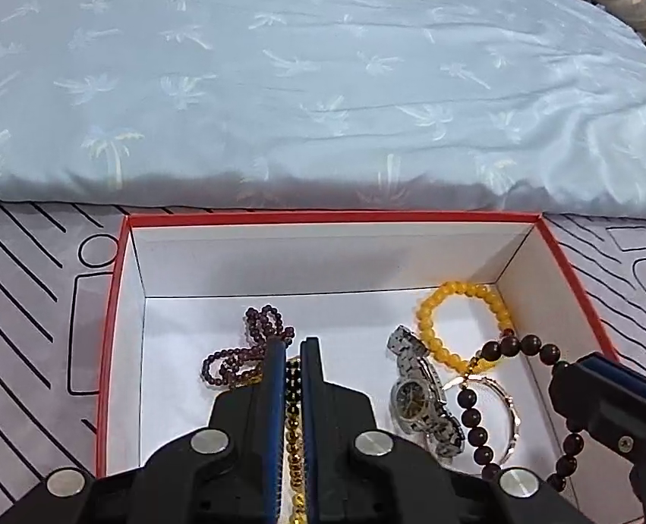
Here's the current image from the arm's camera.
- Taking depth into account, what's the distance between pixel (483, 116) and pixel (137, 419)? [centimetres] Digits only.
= 34.1
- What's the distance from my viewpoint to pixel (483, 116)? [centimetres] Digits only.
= 36.5
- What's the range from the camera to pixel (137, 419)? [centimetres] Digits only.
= 20.2
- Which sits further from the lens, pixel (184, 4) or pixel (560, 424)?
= pixel (184, 4)
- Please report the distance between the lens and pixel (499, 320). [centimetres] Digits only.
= 27.9
